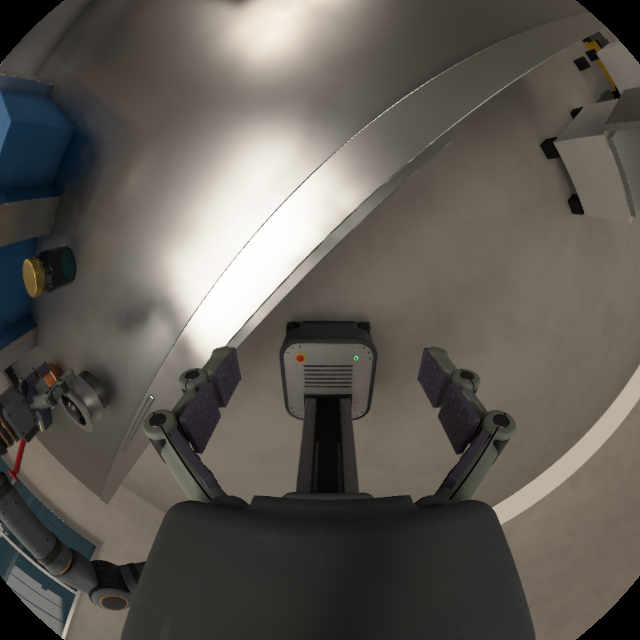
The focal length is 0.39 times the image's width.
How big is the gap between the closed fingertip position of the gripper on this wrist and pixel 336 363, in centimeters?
89.8

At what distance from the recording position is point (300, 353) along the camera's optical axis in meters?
1.003

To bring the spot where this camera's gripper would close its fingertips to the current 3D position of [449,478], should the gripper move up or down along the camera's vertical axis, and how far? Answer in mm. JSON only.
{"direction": "down", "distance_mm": 23}

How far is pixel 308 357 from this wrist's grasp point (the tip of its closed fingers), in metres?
0.885

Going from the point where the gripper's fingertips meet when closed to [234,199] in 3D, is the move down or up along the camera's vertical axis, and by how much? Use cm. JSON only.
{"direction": "up", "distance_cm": 15.8}

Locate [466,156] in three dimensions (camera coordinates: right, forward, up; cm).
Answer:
(70.8, 86.2, 79.0)

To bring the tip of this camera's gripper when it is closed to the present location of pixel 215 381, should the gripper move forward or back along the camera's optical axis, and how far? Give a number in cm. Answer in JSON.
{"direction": "back", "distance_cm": 2.7}

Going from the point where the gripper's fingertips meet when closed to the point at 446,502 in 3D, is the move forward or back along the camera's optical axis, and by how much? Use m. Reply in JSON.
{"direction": "back", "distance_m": 0.090}

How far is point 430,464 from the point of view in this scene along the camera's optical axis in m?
1.704

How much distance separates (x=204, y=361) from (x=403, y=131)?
1.216ft

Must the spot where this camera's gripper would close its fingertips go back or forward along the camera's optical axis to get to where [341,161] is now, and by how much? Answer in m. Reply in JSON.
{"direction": "forward", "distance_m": 0.075}

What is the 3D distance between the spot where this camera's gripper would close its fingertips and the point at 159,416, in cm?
9.2

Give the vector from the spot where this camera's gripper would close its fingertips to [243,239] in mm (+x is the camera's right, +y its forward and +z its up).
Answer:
(-91, 119, 115)

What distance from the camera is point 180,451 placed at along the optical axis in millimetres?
66

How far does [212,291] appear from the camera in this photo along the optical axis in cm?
27.0

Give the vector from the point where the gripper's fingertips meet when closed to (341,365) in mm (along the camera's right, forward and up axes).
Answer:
(85, 884, -165)

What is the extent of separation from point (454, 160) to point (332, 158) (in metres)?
1.089

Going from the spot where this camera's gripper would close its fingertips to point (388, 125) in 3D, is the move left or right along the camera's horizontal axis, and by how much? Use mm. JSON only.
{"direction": "right", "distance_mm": 66}

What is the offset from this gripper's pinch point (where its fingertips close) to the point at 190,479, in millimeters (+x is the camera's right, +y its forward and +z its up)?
(-46, -79, -25)

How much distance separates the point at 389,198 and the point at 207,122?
94.7cm
